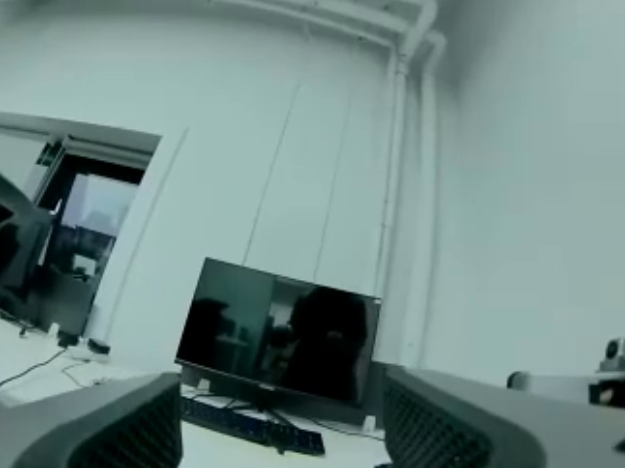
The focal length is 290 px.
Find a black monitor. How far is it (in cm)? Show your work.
Pixel: (266, 329)
Edges: (189, 312), (370, 354)
Apparent size = √((370 − 189)² + (354 − 312)²) = 186 px
Actual size ≈ 60.6 cm
Depth = focal length × actual size ÷ apparent size = 290 × 60.6 ÷ 186 = 94.5 cm
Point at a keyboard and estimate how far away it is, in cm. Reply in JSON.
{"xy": [279, 436], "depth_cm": 67.5}
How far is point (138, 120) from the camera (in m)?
1.350
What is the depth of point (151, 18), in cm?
161.1
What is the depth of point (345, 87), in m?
1.549
